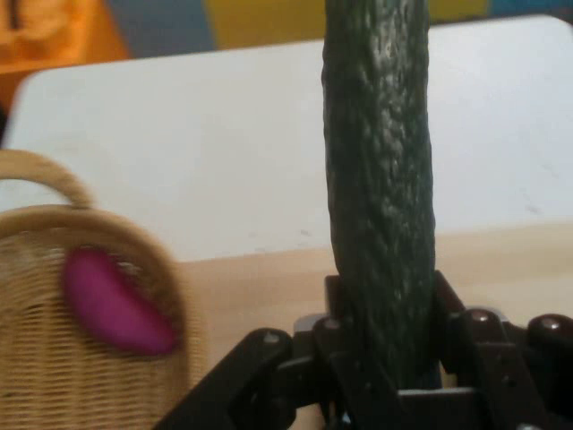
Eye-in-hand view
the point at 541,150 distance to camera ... 49.2 centimeters.
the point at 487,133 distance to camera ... 50.7 centimeters.
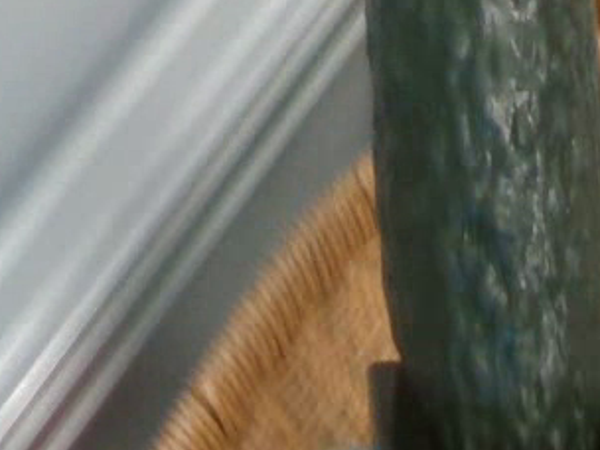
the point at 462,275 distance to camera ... 14.9 centimeters.
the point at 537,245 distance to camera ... 14.8 centimeters.
